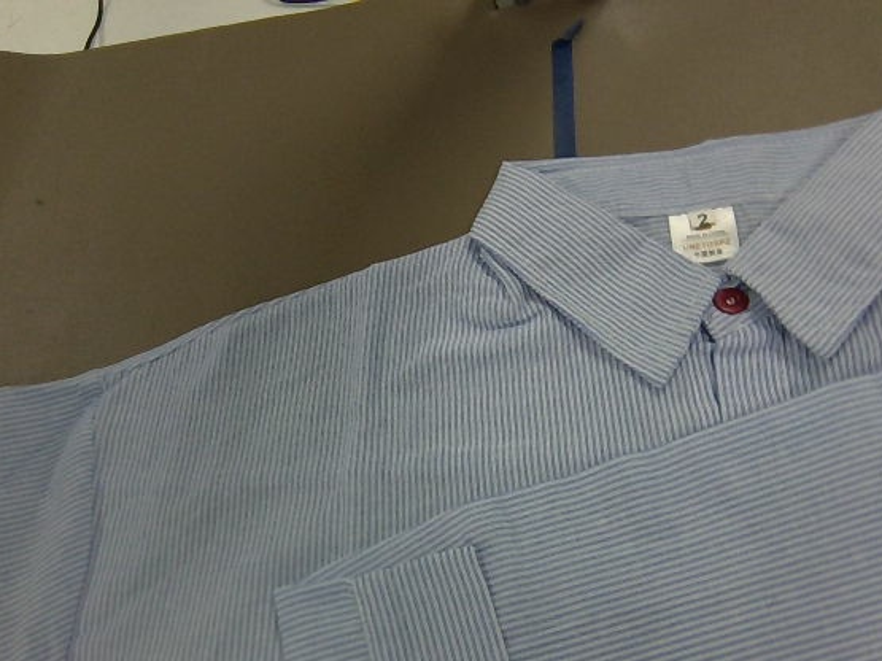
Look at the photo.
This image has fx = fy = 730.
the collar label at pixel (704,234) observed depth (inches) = 11.8
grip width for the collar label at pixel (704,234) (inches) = 1.0
